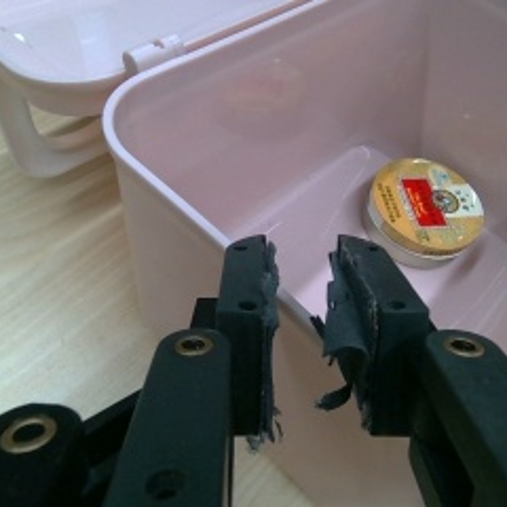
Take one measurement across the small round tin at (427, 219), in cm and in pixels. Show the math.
Physical span ≈ 6.7 cm
Opposite edges: (379, 171), (460, 252)
Span in pixels = √((460 − 379)² + (252 − 171)²) = 115 px
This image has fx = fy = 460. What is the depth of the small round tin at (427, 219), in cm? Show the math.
Depth = focal length × physical span / span in pixels = 460 × 6.7 / 115 = 26.8 cm
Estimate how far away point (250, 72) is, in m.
0.185
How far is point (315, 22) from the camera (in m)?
0.196
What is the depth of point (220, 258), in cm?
10.5
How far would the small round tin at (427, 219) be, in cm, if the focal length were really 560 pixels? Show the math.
Depth = focal length × physical span / span in pixels = 560 × 6.7 / 115 = 32.6 cm
